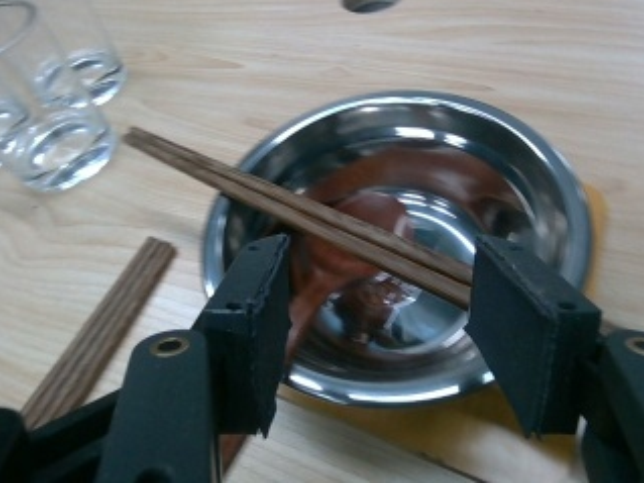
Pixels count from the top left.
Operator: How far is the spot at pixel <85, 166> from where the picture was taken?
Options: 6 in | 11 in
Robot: 11 in
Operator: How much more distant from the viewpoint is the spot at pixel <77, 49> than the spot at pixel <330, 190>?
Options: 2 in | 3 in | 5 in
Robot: 5 in
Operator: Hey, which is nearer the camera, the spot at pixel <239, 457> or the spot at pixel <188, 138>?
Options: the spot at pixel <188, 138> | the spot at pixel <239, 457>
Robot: the spot at pixel <239, 457>
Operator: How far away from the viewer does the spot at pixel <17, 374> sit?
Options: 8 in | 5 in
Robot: 8 in
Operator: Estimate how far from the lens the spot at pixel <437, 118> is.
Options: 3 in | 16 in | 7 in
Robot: 7 in
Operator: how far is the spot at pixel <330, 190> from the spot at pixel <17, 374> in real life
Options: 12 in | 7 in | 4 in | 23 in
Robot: 7 in
